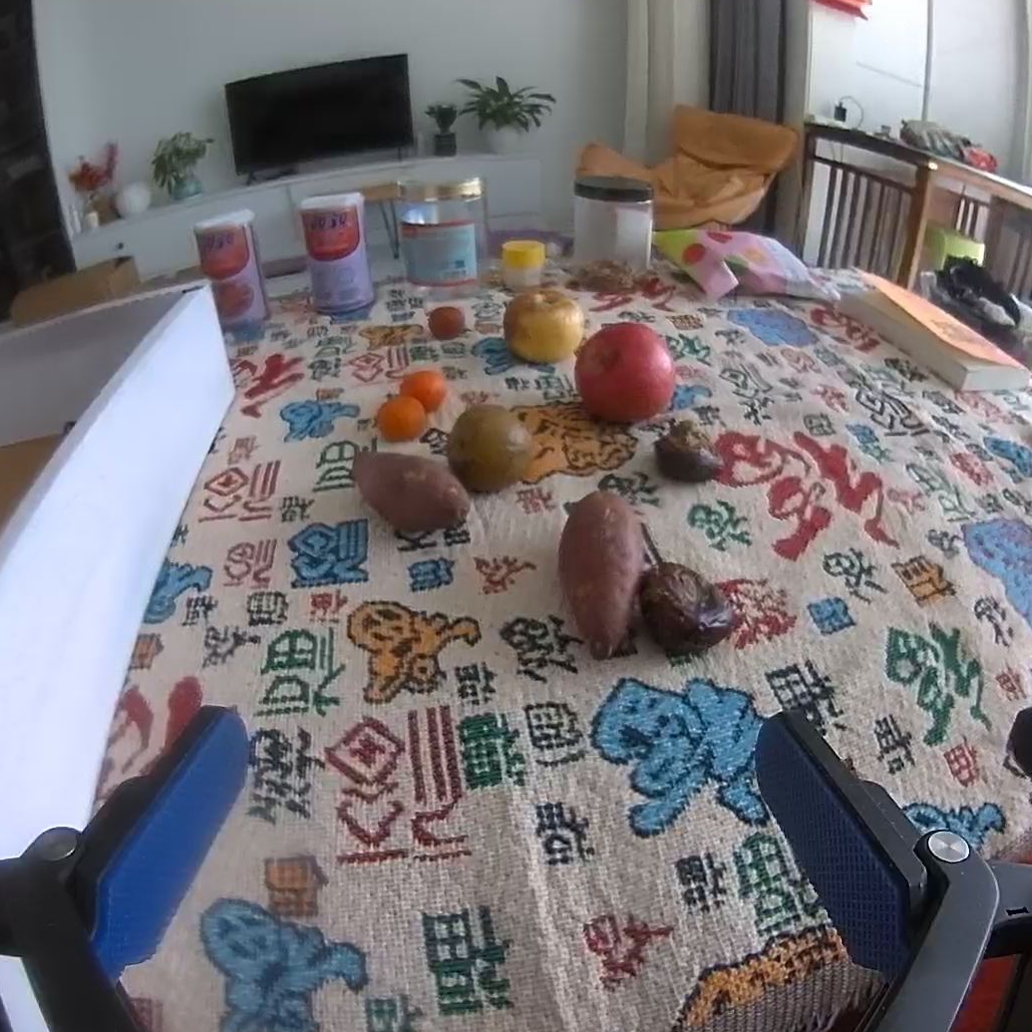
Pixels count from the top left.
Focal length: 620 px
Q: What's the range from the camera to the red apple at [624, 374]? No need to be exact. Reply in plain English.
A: Relative to the camera, the red apple at [624, 374] sits at a depth of 37 cm.
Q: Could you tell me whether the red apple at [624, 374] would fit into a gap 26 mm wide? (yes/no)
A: no
